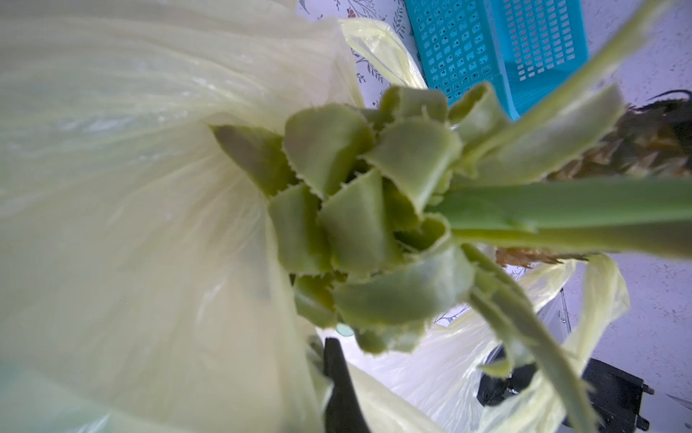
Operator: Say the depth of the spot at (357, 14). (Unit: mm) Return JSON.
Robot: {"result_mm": 272}
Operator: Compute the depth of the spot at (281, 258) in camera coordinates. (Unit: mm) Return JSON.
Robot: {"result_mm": 83}
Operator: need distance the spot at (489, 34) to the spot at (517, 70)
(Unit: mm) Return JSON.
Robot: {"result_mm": 320}
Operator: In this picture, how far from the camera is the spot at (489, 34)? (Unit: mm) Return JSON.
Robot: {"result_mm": 248}
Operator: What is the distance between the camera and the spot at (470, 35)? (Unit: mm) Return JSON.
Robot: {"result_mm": 264}
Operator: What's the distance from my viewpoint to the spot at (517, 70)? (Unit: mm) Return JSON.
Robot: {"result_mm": 475}
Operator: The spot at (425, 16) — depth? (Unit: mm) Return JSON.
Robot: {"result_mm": 298}
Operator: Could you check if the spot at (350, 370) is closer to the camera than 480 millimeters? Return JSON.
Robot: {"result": true}
